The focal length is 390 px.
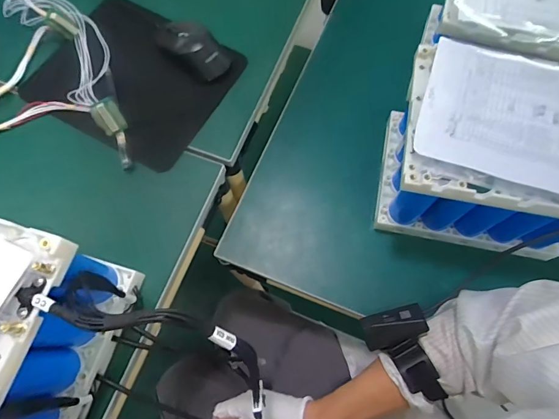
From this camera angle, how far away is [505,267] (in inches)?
19.68

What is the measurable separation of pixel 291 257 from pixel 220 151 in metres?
0.170

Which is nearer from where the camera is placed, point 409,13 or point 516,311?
point 516,311

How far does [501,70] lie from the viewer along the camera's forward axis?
0.412 metres

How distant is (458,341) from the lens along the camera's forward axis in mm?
398

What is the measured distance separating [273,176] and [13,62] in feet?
1.229

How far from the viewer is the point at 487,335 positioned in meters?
0.369

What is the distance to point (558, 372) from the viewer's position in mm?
289

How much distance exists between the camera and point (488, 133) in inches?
15.18

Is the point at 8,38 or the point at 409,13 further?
the point at 409,13

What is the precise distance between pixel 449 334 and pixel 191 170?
0.350 m

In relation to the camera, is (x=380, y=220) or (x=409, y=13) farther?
(x=409, y=13)

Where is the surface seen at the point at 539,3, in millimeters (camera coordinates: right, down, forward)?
(305, -241, 438)

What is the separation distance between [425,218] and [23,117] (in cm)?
53.7

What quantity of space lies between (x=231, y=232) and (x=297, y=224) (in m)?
0.092

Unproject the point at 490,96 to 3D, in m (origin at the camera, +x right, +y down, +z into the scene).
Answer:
(0.226, -0.120, 0.403)

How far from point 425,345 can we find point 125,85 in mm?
484

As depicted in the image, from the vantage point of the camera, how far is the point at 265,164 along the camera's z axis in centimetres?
56.8

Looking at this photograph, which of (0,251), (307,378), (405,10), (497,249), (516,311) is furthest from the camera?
(405,10)

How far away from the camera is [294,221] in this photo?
547 millimetres

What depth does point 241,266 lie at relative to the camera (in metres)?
0.523

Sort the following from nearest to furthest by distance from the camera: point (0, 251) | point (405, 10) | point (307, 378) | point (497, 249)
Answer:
point (0, 251) → point (497, 249) → point (307, 378) → point (405, 10)

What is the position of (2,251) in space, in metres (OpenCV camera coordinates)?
(-0.193, 0.029, 0.282)
